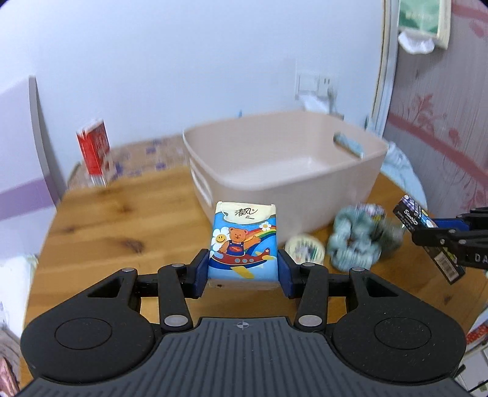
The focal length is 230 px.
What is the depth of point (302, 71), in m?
0.625
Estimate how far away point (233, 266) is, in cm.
13.1
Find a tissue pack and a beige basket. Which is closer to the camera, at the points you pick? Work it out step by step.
Tissue pack: pixel (243, 244), depth ≈ 14.1 cm
Beige basket: pixel (285, 160), depth ≈ 45.6 cm
Compare the depths: 14.1 < 45.6
Answer: tissue pack
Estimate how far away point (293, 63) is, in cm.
60.3
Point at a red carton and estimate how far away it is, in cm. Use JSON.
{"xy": [92, 138], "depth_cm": 35.8}
